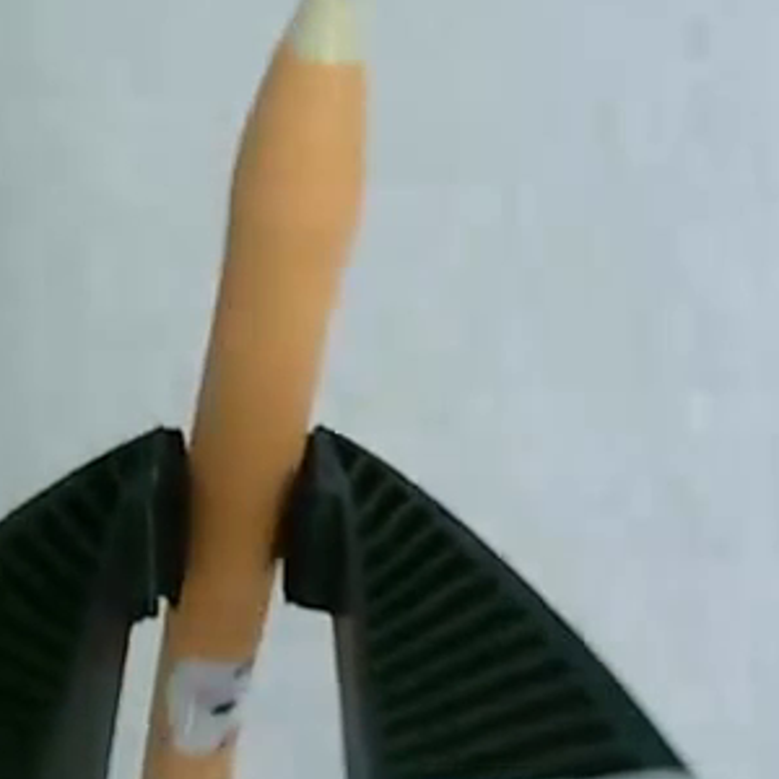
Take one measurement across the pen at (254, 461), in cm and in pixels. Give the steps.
Real span ~ 1.2 cm
Opposite edges: (190, 451), (298, 468)
Span in pixels = sqrt((298 - 190)**2 + (468 - 451)**2) = 109 px
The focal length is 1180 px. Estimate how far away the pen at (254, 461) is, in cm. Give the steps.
Distance = focal length * real span / span in pixels = 1180 * 1.2 / 109 = 13.0 cm
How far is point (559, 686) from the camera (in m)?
0.10
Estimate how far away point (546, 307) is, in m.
0.24
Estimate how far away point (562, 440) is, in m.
0.24
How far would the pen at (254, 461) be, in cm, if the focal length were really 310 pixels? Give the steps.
Distance = focal length * real span / span in pixels = 310 * 1.2 / 109 = 3.4 cm
